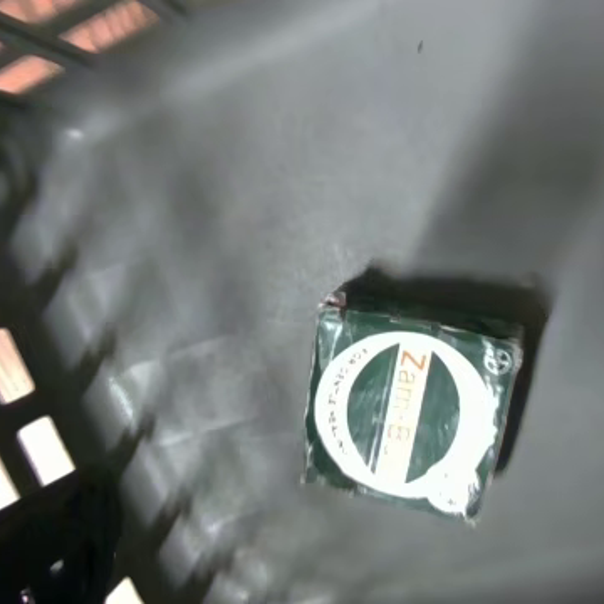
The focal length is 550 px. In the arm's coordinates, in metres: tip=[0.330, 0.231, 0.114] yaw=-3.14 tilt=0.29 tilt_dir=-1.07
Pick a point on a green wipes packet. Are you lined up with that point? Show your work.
Green wipes packet: pixel (416, 366)
Where the gripper would land: (407, 369)
Gap right in the image ≈ 0.003 m
Gap up in the image ≈ 0.001 m
Image right, in the arm's axes = (cos(yaw), sin(yaw)) = (cos(-3.14), sin(-3.14)) = (-1.000, -0.002)
Image up, in the arm's axes = (-sin(yaw), cos(yaw)) = (0.002, -1.000)
Move = gap right × image right + gap up × image up = 0.003 × (-1.000, -0.002) + 0.001 × (0.002, -1.000) = (-0.003, -0.001) m
New position = tip + move = (0.330, 0.231) + (-0.003, -0.001) = (0.327, 0.230) m
Length of the move = √((-0.003)² + (-0.001)²) = 0.003 m
Lined up (within 0.02 m)? 0.003 < 0.02, so yes
